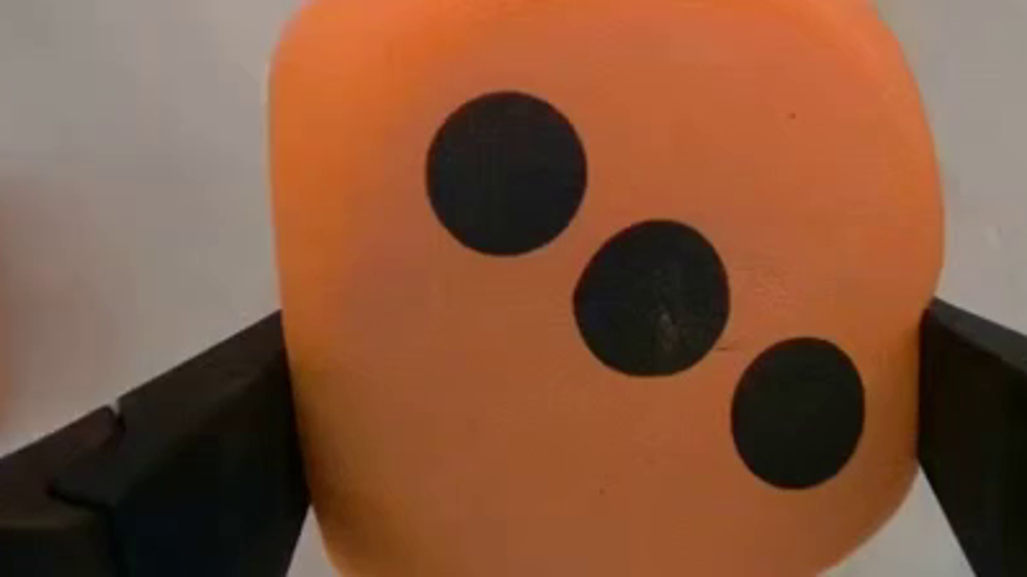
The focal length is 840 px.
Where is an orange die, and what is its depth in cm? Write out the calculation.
Location: (608, 209)
Edges: (286, 315), (937, 256)
Size in pixels = √((937 - 286)² + (315 - 256)²) = 654 px
True size ≈ 7.1 cm
Depth = focal length × true size / size in pixels = 840 × 7.1 / 654 = 9.1 cm
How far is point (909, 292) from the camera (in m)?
0.093
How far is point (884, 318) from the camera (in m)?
0.092
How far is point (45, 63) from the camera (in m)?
0.229
